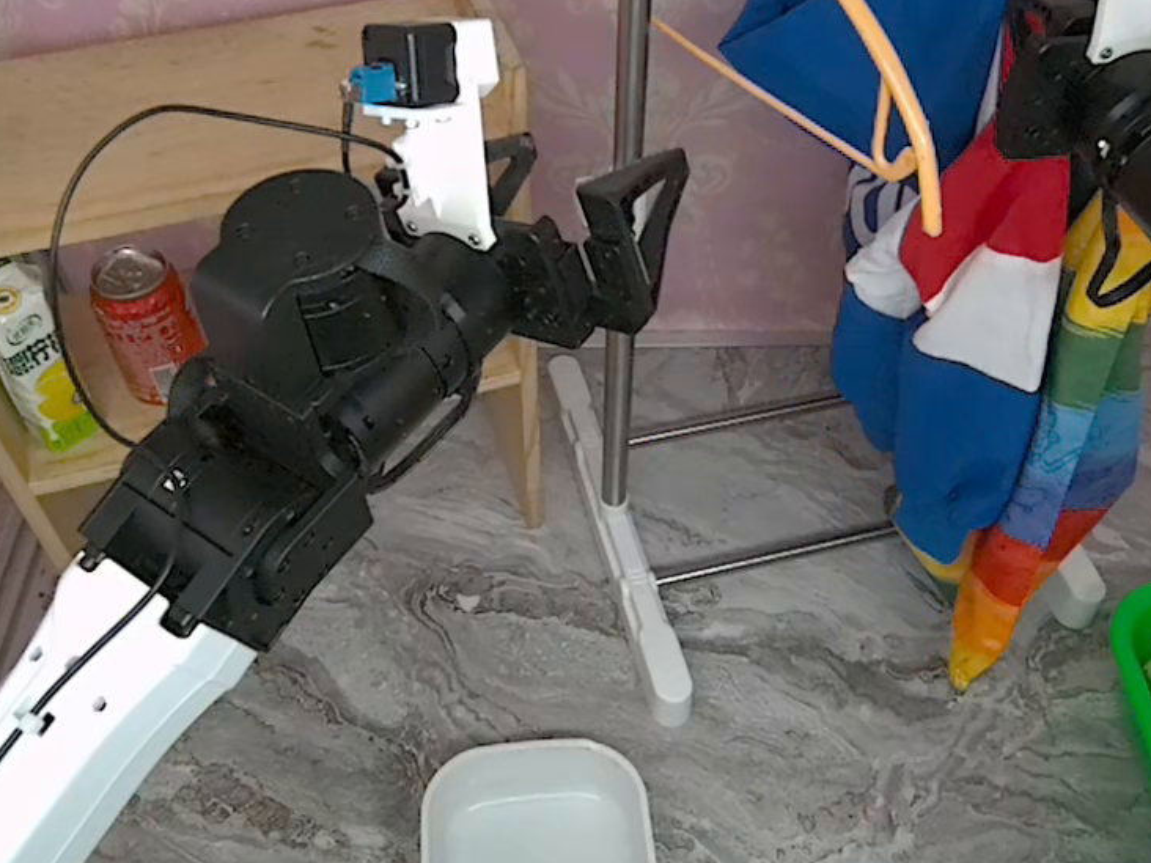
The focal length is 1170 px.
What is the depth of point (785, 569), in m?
1.044
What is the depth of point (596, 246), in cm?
49.1
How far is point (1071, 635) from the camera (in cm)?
100.3
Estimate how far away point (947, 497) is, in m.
0.797
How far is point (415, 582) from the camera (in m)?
1.044
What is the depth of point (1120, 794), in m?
0.921
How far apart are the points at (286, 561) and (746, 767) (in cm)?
59.8
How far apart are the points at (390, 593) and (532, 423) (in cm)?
21.1
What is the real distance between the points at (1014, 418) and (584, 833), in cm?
44.3
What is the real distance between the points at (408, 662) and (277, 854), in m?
0.184
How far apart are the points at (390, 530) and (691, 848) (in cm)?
39.4
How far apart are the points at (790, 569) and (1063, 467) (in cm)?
33.7
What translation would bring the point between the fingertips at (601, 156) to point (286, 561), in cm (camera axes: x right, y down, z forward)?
-12.0, 18.5, -13.8
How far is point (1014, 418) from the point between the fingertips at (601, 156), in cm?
31.7
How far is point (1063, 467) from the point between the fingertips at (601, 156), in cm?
37.7
